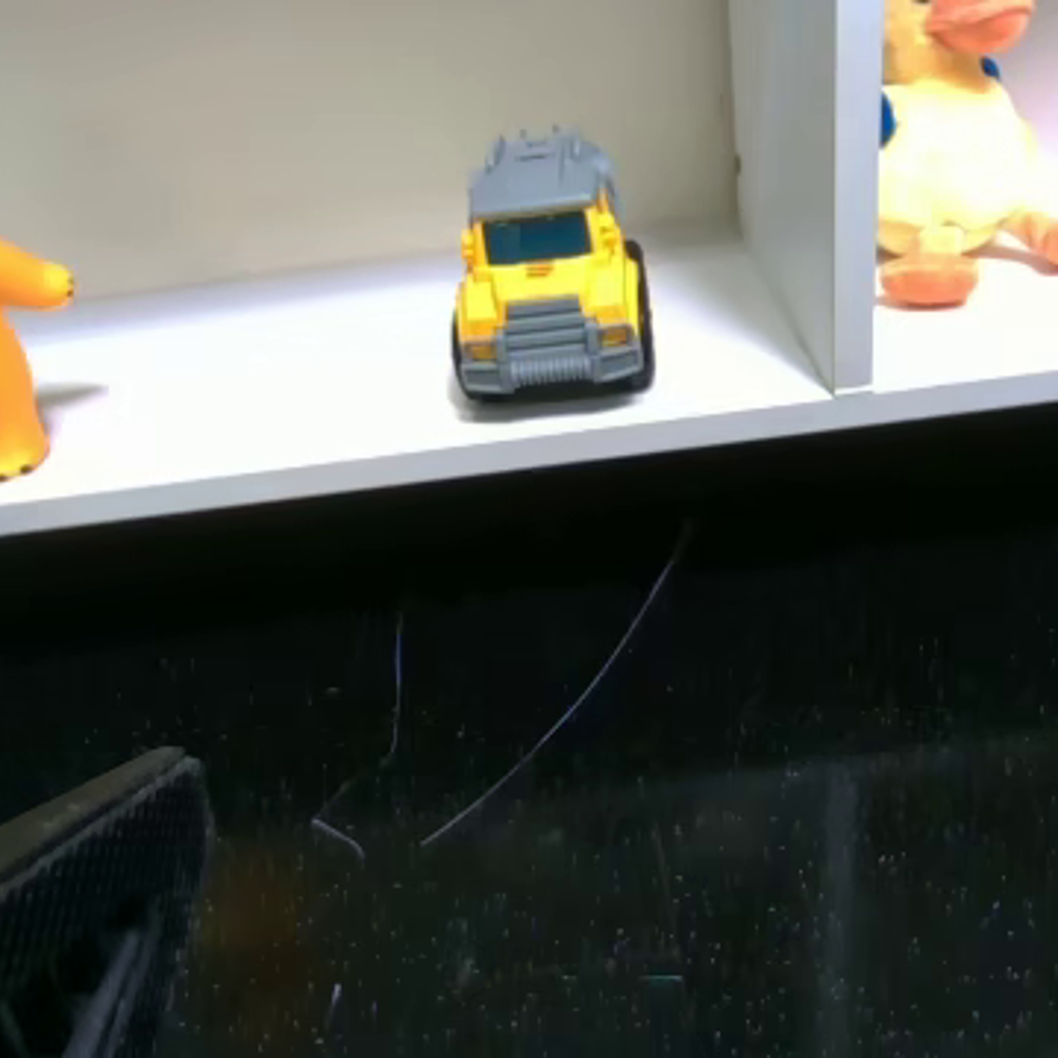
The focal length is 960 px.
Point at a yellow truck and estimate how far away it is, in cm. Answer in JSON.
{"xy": [551, 333], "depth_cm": 28.4}
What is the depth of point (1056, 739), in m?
0.30
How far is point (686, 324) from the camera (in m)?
0.35
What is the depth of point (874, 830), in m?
0.28
